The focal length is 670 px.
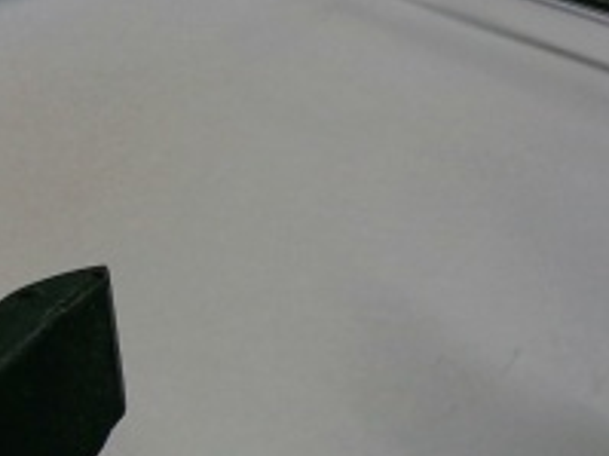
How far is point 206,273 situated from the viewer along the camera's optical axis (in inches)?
7.63

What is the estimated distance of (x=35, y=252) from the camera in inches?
8.69

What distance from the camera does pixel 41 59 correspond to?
0.978ft

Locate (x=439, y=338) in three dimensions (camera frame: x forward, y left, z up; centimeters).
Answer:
(15.9, -3.3, -2.7)

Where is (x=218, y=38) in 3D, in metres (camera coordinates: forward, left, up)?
(0.270, 0.033, 0.075)

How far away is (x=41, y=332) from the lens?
2.99 inches

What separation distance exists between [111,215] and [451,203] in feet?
0.358

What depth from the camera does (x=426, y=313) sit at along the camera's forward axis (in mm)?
164

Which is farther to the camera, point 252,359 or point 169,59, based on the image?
point 169,59

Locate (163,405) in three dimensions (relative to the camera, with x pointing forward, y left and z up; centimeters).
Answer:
(17.0, 3.5, -4.5)

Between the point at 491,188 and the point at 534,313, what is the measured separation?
43 millimetres

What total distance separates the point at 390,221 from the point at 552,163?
4.9cm

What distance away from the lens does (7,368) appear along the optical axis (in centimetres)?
7.0

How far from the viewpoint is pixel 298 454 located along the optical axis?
0.496 ft

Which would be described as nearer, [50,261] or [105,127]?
[50,261]

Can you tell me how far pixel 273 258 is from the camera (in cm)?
19.0

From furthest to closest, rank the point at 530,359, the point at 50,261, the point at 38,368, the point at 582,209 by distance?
the point at 50,261 > the point at 582,209 > the point at 530,359 > the point at 38,368

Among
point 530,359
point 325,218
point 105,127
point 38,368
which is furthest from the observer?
point 105,127

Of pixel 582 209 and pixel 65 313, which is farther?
pixel 582 209

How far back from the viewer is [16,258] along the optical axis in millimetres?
221

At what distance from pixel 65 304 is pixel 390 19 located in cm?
19.5

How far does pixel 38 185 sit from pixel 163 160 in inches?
1.86

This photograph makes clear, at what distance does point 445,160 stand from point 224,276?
0.237ft
